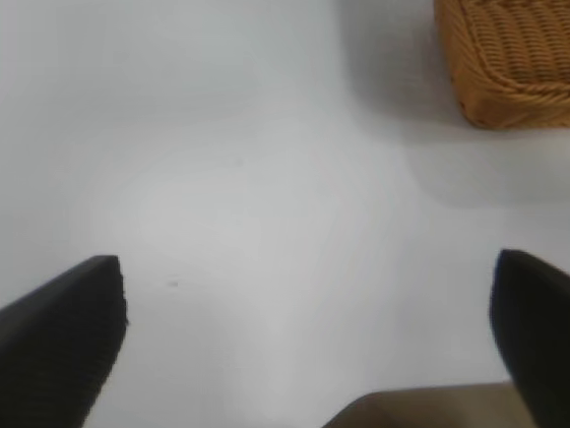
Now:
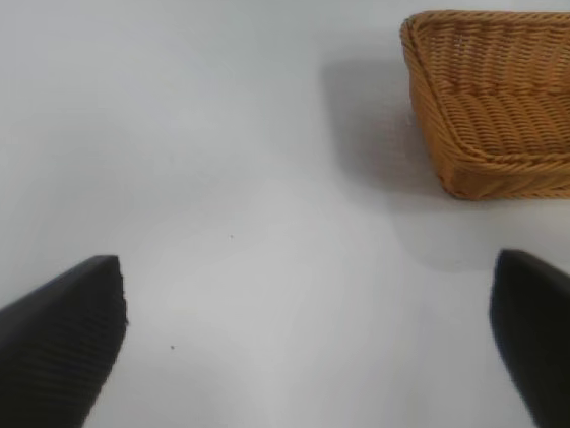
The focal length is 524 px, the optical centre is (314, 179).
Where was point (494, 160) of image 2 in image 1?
[526, 90]
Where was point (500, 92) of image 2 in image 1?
[534, 3]
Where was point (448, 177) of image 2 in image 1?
[471, 105]
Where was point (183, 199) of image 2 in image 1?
[182, 124]
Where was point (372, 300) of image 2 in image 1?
[382, 237]
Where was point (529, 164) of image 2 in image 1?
[565, 95]
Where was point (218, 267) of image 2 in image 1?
[221, 200]
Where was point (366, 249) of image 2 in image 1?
[377, 182]
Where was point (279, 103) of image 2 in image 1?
[287, 13]
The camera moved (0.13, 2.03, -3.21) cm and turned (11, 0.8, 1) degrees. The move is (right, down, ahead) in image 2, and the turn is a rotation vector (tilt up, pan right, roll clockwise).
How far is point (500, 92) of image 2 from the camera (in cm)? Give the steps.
Same point in image 1: (534, 3)
Lens distortion: small
Without the rotation = (534, 3) rotated by (-11, -0.8, -1) degrees = (514, 107)
Parallax in y = 107 - 92 = 15 px
Pixels from centre = 107 - 179 = -72 px
Depth = (focal length * move down - pixels from centre * move ahead) / parallax = (524 * 2.03 - (-72) * (-3.21)) / 15 = (1063.72 - 231.12) / 15 = 832.6 / 15 = 55.5 cm
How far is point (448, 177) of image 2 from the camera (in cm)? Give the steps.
Same point in image 1: (471, 105)
Lens distortion: small
Without the rotation = (471, 105) rotated by (-11, -0.8, -1) degrees = (461, 204)
Parallax in y = 204 - 177 = 27 px
Pixels from centre = 204 - 179 = 25 px
Depth = (focal length * move down - pixels from centre * move ahead) / parallax = (524 * 2.03 - 25 * (-3.21)) / 27 = (1063.72 - (-80.25)) / 27 = 1143.97 / 27 = 42.4 cm
